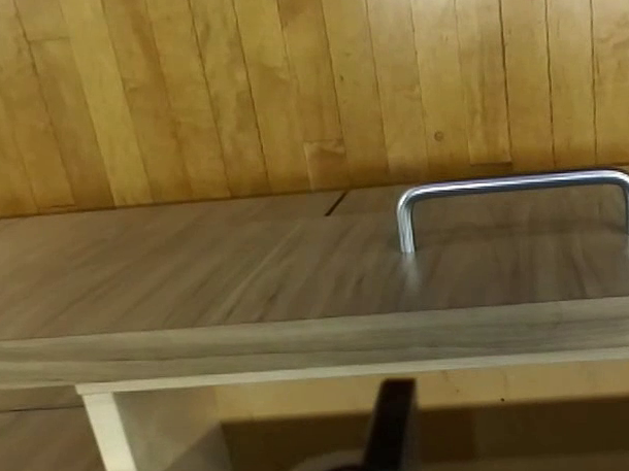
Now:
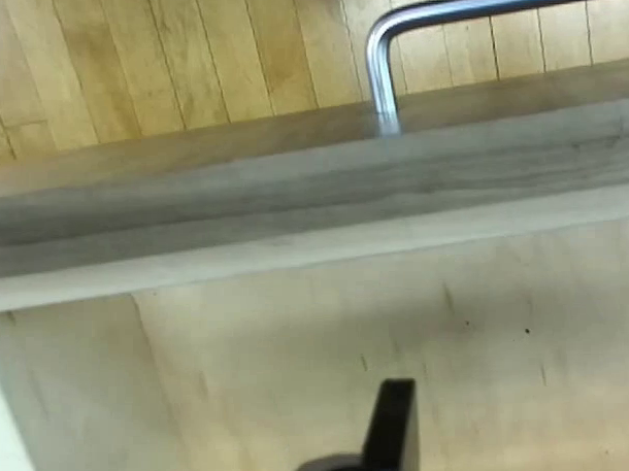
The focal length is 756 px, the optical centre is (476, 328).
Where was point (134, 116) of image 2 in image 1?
[155, 39]
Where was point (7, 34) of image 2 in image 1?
out of view
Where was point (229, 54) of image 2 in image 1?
out of view
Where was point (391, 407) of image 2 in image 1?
on the gripper
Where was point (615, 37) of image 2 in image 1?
out of view
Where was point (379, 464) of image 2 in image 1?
on the gripper
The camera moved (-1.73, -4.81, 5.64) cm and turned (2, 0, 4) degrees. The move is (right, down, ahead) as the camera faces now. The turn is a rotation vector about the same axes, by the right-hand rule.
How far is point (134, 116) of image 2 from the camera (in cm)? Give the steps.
In image 1: (155, 39)
Lens distortion: small
Corrected for the turn = (155, 39) rotated by (-2, 0, -4) degrees = (141, 92)
Shift in y = 92 - 116 = -24 px
Pixels from centre = 92 - 328 = -236 px
Depth = (focal length × move down - pixels from centre × move ahead) / shift = (756 × (-4.81) - (-236) × 5.64) / (-24) = (-3636.36 - (-1331.04)) / (-24) = -2305.32 / (-24) = 96.1 cm
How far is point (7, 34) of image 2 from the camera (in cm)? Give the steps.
In image 1: out of view, so can't triangulate
Depth by eye ≈ 92.8 cm
